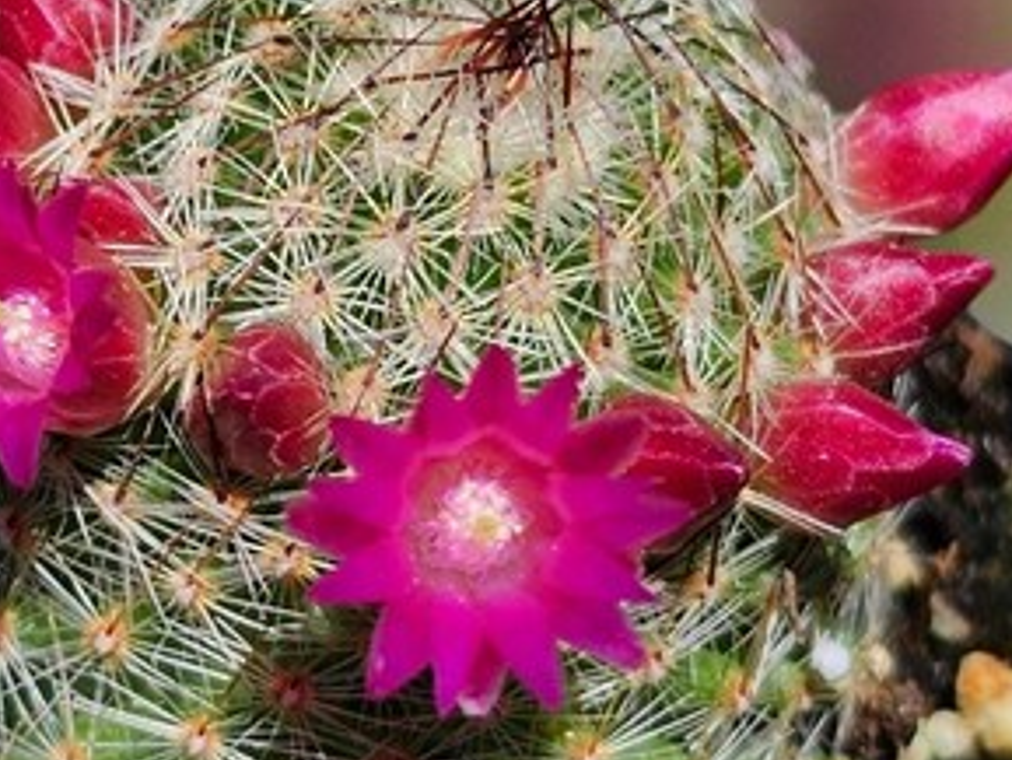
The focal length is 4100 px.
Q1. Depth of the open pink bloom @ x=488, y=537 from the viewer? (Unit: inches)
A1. 6.5 in

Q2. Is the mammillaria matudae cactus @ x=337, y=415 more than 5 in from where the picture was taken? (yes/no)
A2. yes

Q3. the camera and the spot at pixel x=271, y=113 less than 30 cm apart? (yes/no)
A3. yes

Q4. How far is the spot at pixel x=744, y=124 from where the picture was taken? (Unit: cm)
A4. 18.2 cm

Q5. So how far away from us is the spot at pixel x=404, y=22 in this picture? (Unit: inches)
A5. 7.0 in

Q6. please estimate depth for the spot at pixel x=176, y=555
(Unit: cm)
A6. 17.6 cm

